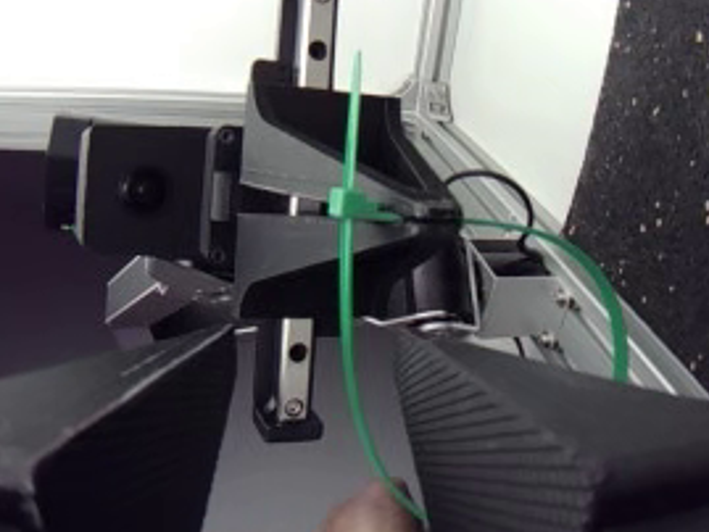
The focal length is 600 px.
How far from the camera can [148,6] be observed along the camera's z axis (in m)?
0.676

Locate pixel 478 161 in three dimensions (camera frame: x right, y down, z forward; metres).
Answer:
(0.136, -0.112, 0.640)

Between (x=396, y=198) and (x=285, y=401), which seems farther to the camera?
(x=285, y=401)

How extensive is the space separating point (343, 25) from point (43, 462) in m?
0.765

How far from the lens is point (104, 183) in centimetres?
19.1

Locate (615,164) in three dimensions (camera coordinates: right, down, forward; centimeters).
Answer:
(19.6, -7.1, 41.4)

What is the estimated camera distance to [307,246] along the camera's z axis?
0.469 feet

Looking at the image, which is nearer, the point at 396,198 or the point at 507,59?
the point at 396,198

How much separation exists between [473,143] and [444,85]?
117mm

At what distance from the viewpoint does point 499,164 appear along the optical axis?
0.626 meters

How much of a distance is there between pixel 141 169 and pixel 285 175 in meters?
0.070

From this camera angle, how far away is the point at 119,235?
198 millimetres

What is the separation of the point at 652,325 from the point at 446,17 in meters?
0.509

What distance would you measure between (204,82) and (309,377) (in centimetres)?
63.6

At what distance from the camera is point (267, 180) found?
0.158 meters

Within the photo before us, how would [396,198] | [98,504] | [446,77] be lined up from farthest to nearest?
[446,77], [396,198], [98,504]

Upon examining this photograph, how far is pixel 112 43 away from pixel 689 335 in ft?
2.344

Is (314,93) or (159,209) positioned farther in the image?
(159,209)

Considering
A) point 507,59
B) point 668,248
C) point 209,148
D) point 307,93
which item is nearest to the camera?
point 307,93

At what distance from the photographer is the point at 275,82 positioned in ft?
0.605

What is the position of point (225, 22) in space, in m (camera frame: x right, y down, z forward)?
(-0.165, -0.309, 0.708)

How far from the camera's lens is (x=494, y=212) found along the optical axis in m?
0.575

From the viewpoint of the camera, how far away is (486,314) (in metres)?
0.457
